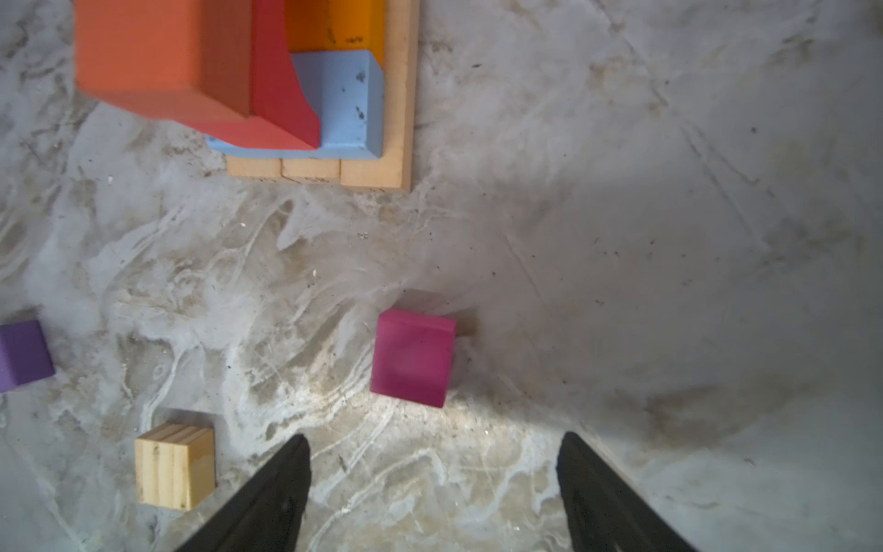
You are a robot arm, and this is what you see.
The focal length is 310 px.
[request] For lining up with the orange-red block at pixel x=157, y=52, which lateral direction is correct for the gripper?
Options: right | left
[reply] left
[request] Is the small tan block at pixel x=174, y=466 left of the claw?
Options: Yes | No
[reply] Yes
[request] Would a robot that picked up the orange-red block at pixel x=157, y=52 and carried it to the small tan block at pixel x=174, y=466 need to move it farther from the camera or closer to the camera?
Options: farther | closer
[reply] farther
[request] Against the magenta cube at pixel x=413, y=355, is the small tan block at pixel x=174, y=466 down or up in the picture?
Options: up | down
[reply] down
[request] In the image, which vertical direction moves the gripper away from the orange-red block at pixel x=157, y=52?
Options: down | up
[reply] down
